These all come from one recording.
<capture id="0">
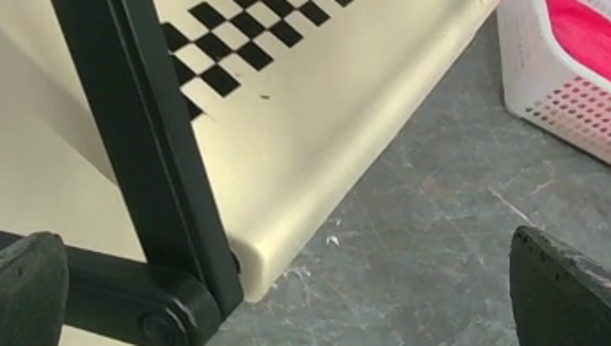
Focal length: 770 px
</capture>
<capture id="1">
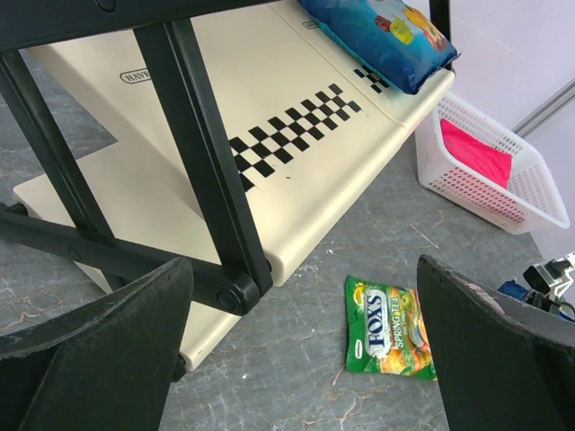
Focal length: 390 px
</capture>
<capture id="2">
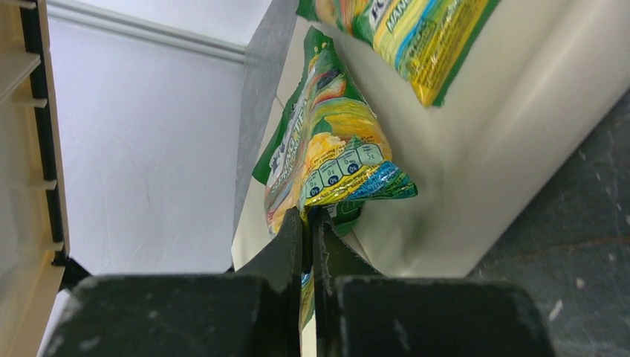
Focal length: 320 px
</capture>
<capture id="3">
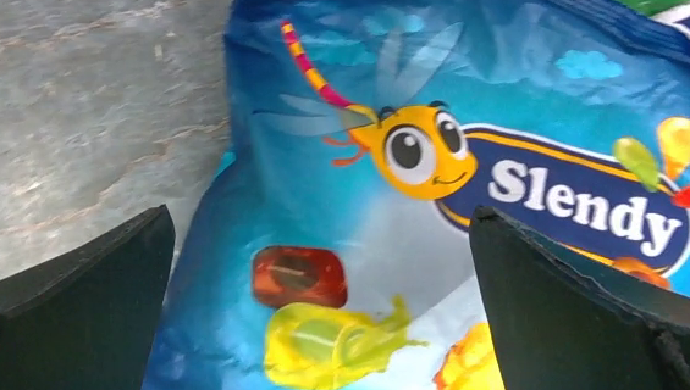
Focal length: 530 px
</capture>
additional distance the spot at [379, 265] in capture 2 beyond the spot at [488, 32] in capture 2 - 4.5 centimeters.
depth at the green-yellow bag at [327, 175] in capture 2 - 12.6 centimeters.
